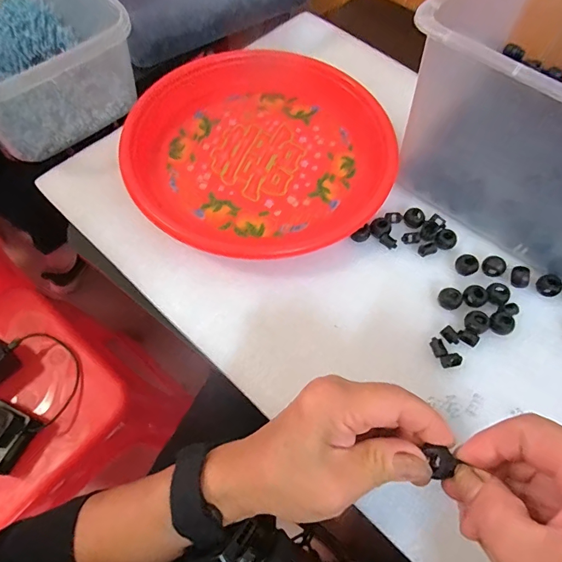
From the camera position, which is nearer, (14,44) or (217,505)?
(217,505)

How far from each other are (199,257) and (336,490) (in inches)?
8.13

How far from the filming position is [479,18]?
0.437 meters

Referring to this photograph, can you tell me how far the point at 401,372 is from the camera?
30.5 cm

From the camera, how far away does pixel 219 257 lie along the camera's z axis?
1.108ft

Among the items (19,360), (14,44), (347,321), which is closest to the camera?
(347,321)

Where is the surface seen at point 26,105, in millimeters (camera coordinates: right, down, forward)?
(-251, -173, 404)

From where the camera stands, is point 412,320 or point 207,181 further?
point 207,181

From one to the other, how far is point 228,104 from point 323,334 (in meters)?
0.258

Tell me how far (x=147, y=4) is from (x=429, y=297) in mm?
395

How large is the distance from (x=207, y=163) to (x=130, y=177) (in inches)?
2.79

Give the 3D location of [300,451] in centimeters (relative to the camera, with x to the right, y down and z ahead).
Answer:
(1.0, 8.5, 20.5)

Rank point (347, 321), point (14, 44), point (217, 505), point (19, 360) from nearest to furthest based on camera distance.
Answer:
point (217, 505) → point (347, 321) → point (14, 44) → point (19, 360)

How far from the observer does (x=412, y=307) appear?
0.328 m

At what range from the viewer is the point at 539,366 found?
30.8 cm

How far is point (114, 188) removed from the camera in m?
0.362

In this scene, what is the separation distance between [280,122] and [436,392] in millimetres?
287

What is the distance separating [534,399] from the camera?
0.296 meters

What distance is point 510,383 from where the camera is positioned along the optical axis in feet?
0.988

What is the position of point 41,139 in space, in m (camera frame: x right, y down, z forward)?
(-0.228, -0.135, 0.391)

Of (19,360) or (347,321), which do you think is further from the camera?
(19,360)

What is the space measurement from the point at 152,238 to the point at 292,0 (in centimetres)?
36.8

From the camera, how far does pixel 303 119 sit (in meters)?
0.414
